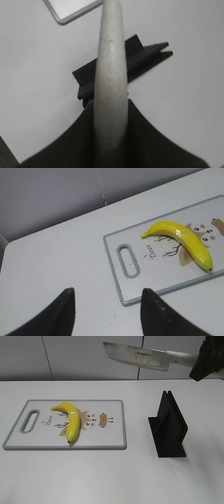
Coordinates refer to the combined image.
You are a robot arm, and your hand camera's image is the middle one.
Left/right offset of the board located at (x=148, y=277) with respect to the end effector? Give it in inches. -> right: 3.9 in
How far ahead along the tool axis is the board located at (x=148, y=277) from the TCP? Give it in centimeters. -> 27.6 cm
